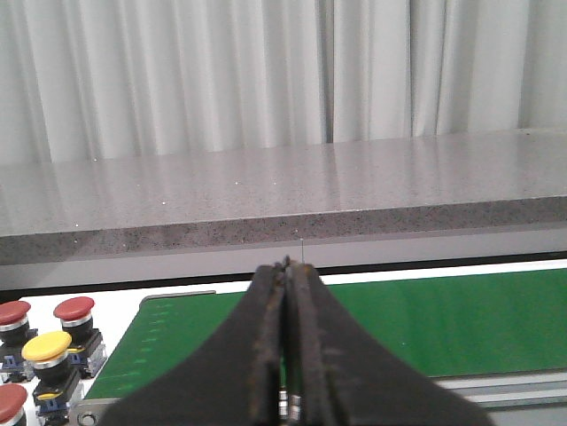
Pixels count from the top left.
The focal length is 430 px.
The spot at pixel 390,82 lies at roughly 106.2 centimeters from the camera.
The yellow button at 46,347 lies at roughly 37.3 centimeters from the camera.
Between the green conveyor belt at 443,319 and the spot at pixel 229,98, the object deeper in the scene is the spot at pixel 229,98.
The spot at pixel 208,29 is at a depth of 100.8 centimeters.
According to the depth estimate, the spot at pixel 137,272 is 63.3 centimeters from the camera.
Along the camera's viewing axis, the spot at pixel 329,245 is 61.8 centimeters out.
